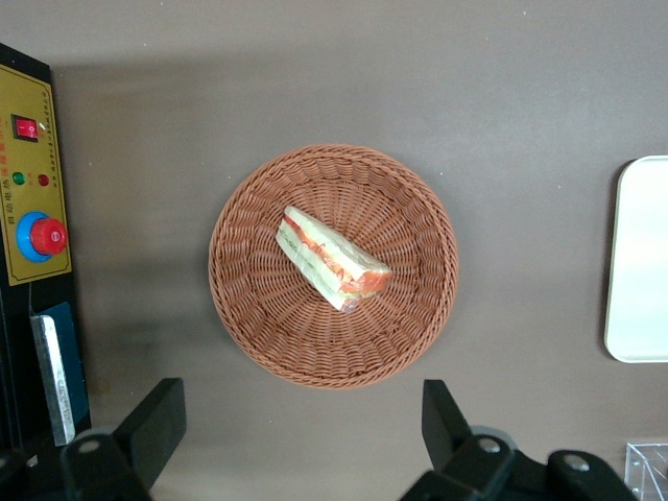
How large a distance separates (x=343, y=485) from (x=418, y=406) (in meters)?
0.161

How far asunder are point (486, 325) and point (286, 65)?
16.50 inches

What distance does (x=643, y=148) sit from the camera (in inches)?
19.55

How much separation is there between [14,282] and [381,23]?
19.84 inches

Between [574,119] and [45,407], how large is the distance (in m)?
0.714

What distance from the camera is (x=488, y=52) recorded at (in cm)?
48.5

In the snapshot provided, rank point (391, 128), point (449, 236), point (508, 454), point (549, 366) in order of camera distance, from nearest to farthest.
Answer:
point (508, 454), point (449, 236), point (391, 128), point (549, 366)

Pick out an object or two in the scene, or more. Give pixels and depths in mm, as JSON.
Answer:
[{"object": "cream tray", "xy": [641, 261], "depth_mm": 512}, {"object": "round reddish-brown wicker basket", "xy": [235, 271], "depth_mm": 507}, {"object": "sandwich", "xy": [332, 261], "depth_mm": 420}]

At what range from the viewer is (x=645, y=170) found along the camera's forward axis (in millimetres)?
497

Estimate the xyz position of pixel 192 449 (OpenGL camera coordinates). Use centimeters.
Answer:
(-20.7, -27.7, -57.6)

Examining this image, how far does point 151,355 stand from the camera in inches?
21.87

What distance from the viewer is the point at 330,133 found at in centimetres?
50.4

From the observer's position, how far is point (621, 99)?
0.489 meters

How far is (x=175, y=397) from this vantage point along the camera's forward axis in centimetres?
14.2

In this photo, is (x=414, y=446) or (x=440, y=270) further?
(x=414, y=446)

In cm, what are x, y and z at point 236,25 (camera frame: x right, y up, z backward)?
(-12.2, 28.0, -48.9)

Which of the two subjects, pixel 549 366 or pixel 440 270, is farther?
pixel 549 366

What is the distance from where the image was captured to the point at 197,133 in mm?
509
